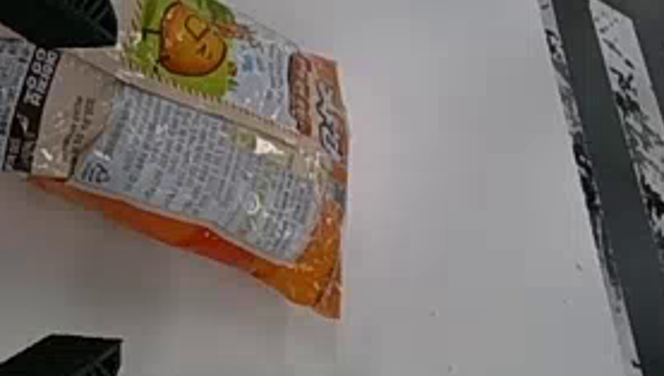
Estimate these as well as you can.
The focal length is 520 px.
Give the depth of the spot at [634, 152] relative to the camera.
approximately 2.294 metres
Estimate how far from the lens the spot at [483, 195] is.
approximately 0.428 metres
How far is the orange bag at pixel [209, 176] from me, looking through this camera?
approximately 0.231 metres
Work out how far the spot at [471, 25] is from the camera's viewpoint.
approximately 0.509 metres
